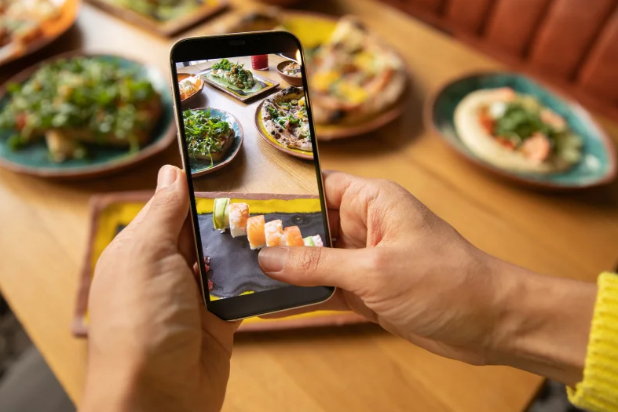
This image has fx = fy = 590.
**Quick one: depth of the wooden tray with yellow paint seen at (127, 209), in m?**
About 0.689 m.

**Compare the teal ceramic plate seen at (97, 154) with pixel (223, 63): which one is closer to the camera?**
Pixel (223, 63).

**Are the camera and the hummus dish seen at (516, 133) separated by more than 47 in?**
No.

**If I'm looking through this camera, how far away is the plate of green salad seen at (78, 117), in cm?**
About 77.5 cm.

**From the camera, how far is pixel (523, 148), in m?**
About 0.792 m.

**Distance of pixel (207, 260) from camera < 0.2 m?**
No.

